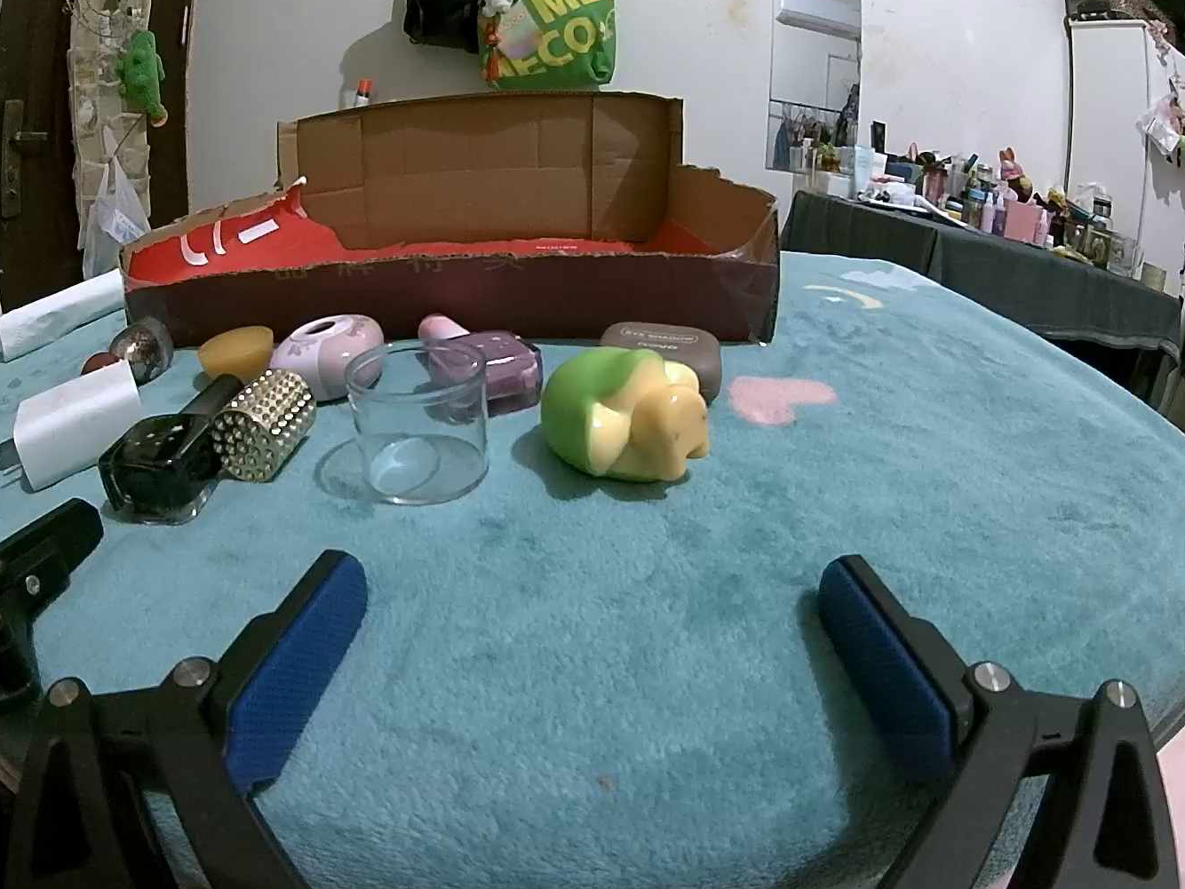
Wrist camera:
Input: closer to camera: the teal blanket at (589, 716) or the green-and-yellow toy at (624, 411)?
Output: teal blanket
Input: How far is the studded gold cylinder at (263, 424) from where the picture was taken (cm)?
Output: 13.5
Input: Is the green-and-yellow toy at (624, 411)'s width under 2 centimetres?
Output: No
